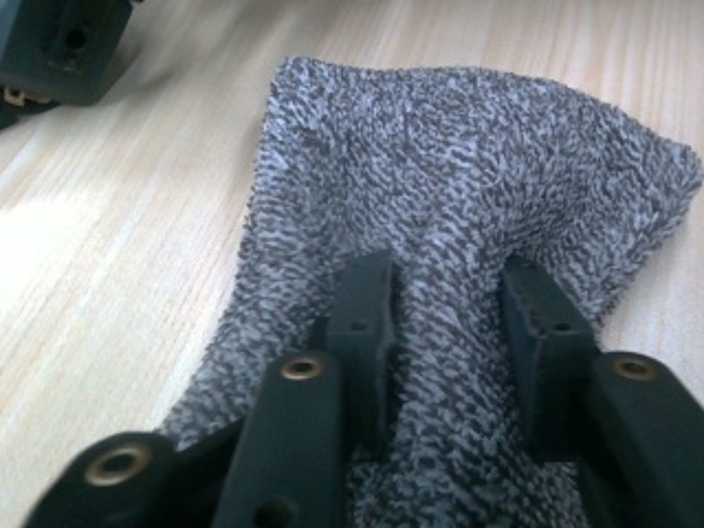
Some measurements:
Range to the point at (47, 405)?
Approximately 11.6 centimeters

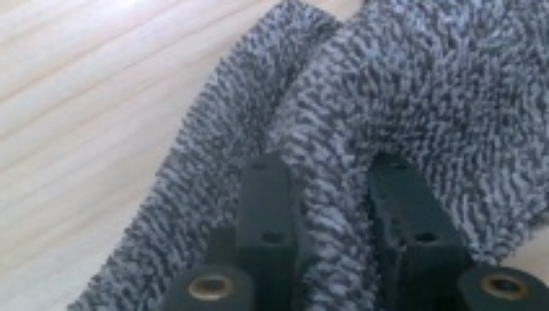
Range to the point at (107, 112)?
Approximately 15.9 centimeters

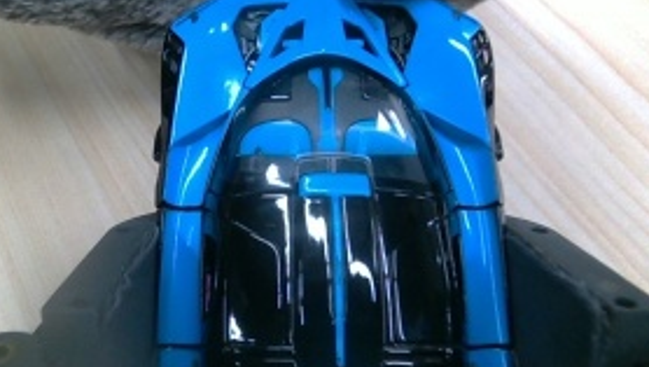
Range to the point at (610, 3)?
Approximately 21.0 centimeters

